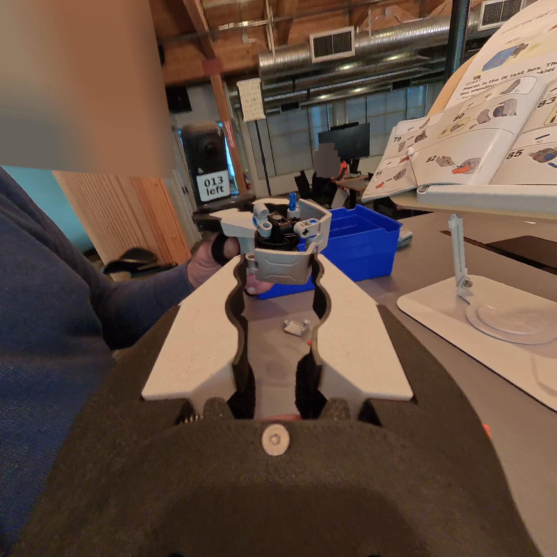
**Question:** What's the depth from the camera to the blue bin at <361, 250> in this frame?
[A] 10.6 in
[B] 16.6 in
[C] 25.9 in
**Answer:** B

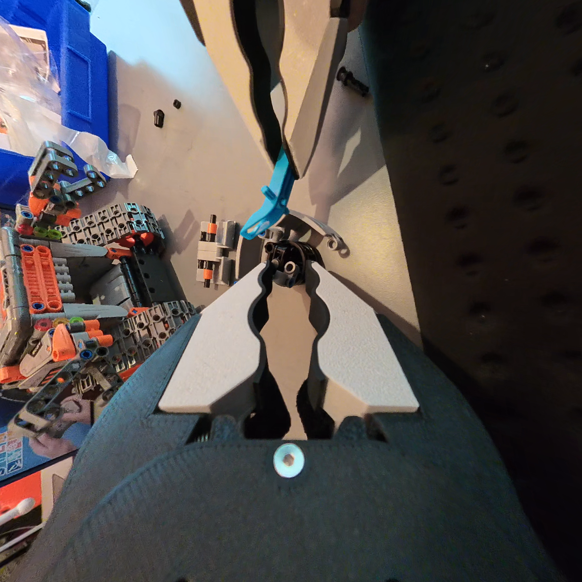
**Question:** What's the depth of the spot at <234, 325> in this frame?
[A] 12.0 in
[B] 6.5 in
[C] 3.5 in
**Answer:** C

